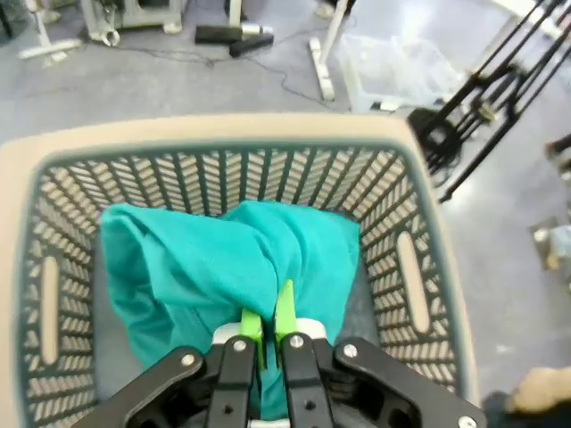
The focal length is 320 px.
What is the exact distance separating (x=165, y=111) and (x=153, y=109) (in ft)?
0.21

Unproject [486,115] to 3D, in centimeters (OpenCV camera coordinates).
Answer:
(61.8, -32.5, 82.8)

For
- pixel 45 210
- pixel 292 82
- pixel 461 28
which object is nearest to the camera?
pixel 45 210

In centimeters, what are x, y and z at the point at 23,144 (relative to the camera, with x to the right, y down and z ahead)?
(-35.6, -10.5, 33.1)

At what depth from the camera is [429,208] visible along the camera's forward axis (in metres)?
0.23

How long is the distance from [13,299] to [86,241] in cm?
13.1

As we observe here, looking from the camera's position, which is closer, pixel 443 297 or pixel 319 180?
pixel 443 297

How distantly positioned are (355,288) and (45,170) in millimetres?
302

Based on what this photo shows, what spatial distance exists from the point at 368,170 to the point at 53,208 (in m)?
0.27

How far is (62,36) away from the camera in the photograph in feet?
5.19

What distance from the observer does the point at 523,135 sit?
1.89 metres

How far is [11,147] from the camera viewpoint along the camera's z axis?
327 mm

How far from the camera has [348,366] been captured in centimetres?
8.8

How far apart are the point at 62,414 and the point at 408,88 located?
1.95 meters

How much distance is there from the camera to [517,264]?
56.69 inches

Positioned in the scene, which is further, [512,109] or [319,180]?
[512,109]

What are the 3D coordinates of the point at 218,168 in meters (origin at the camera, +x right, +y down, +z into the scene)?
(-0.052, -0.042, 0.250)

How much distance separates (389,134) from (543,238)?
180.6cm

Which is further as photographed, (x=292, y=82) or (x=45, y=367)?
(x=292, y=82)

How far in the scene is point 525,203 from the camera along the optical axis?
162.2 cm

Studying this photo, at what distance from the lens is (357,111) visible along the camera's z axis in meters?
1.59

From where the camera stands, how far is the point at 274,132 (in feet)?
1.28

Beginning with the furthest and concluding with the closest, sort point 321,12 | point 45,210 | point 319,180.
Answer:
1. point 321,12
2. point 319,180
3. point 45,210
